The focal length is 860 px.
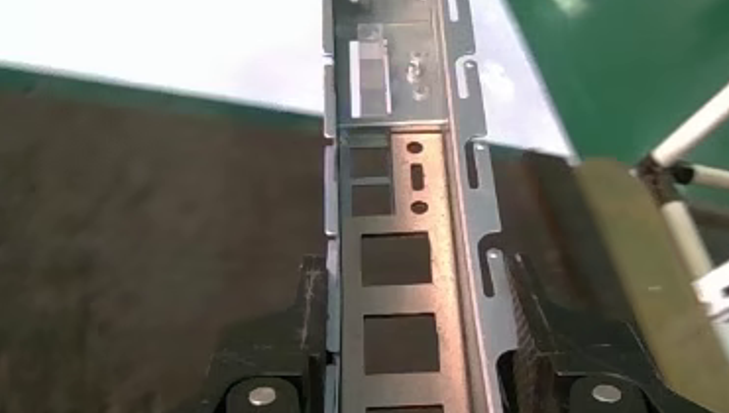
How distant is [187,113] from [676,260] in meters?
0.19

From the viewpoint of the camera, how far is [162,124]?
0.26 metres

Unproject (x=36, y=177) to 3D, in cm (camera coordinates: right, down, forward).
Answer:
(-8.7, -0.7, 22.8)

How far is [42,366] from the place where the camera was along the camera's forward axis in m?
0.20

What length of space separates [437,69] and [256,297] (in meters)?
0.08

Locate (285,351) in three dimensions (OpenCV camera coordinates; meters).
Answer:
(-0.012, 0.022, 0.130)

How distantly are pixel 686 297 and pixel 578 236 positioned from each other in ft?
0.16

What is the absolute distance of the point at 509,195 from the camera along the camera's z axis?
0.32 metres

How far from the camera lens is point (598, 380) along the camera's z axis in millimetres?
120

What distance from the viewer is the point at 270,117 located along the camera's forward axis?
0.29m

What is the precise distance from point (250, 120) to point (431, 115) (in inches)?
4.10

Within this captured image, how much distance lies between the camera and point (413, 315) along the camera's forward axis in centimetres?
16.5

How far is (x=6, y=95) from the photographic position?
24.1 centimetres

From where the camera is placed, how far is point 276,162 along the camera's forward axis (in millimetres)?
275

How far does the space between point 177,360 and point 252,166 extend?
0.08 metres

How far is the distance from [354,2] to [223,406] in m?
0.12

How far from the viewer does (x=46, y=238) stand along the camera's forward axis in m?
0.22

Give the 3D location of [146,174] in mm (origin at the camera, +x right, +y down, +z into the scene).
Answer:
(-62, -9, 247)
